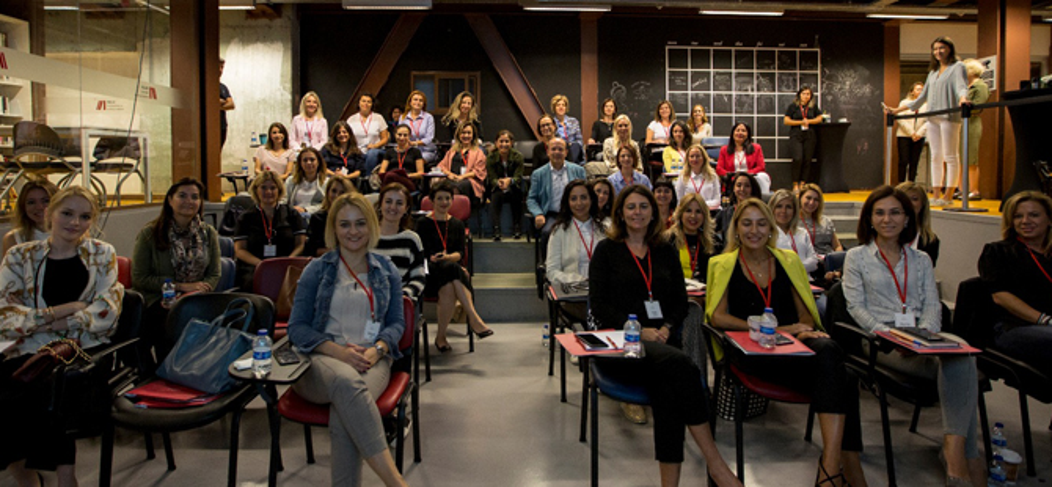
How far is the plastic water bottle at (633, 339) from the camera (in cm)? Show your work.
Opposite edges: (632, 314), (634, 358)
Physical size ≈ 17.7 cm
Apparent size = √((634 - 632)² + (358 - 314)²) = 44 px
Focal length ≈ 660 px
Distance = focal length × physical size / apparent size = 660 × 17.7 / 44 = 265.5 cm
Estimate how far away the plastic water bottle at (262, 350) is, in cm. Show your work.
Opposite edges: (262, 328), (261, 379)
Physical size ≈ 18.9 cm
Apparent size = √((262 - 261)² + (379 - 328)²) = 51 px
Distance = focal length × physical size / apparent size = 660 × 18.9 / 51 = 244.6 cm
